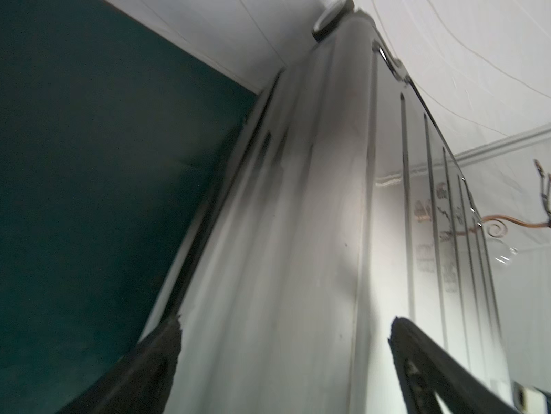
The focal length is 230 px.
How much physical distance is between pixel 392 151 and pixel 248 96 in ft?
1.00

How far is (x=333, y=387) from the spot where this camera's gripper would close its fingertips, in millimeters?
24

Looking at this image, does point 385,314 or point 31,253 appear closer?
point 385,314

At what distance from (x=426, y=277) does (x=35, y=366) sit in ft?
0.98

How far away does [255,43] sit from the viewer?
34.4 cm

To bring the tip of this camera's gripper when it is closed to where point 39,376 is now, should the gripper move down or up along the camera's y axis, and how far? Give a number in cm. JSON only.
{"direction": "down", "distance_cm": 7.3}

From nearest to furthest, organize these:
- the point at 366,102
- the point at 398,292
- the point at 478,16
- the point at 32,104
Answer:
1. the point at 398,292
2. the point at 366,102
3. the point at 32,104
4. the point at 478,16

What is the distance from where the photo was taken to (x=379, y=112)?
0.512 feet

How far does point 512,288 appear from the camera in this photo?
0.54 metres

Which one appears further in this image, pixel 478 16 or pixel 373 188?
pixel 478 16

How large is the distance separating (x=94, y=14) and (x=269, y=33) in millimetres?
208

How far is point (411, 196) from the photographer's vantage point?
168 millimetres

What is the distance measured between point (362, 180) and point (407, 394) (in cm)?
8.7

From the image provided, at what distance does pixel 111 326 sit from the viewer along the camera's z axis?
0.22 metres

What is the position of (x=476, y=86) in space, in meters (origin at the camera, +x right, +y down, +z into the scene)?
(0.372, -0.209, 0.401)

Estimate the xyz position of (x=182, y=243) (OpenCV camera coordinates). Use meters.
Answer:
(-0.108, 0.039, 0.277)

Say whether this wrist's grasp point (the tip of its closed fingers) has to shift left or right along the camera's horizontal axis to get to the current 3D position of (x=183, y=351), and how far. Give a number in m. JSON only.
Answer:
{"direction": "left", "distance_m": 0.055}

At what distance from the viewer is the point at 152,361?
0.08 m

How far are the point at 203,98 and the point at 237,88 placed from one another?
0.07 meters

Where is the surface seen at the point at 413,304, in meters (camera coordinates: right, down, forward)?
(0.082, 0.054, 0.134)

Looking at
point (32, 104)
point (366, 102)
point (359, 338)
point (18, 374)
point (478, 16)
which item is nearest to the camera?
point (359, 338)

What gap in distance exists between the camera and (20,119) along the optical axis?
214 millimetres

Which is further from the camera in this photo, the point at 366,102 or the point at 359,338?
the point at 366,102

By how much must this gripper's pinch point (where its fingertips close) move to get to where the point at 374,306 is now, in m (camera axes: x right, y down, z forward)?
(0.042, -0.005, 0.012)

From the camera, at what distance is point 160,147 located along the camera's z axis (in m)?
0.29

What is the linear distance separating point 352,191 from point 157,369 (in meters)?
0.10

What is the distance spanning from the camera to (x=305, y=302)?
0.336ft
